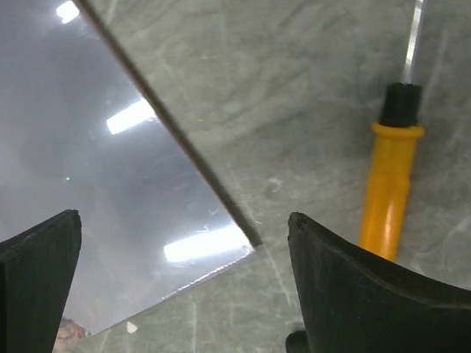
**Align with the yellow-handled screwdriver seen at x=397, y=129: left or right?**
right

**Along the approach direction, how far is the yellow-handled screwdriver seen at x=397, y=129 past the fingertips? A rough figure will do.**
about 3 centimetres

